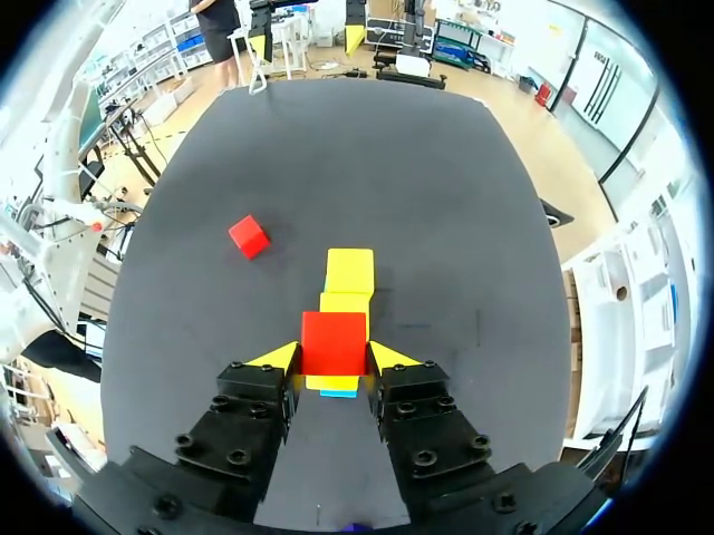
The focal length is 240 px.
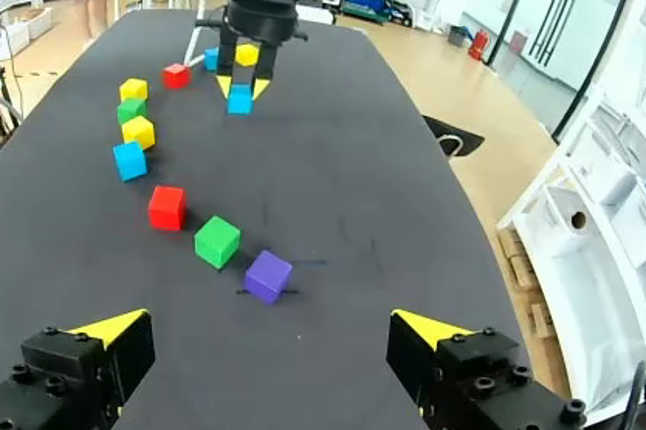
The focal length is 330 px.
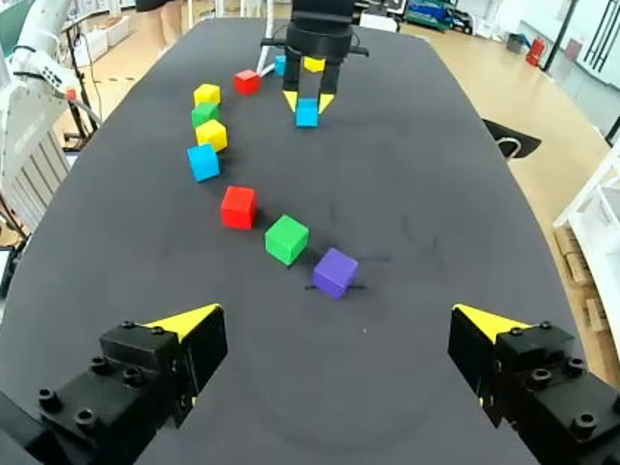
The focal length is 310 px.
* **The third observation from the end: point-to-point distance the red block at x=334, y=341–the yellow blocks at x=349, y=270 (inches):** 2.7
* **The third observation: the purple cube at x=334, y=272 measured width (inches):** 1.3
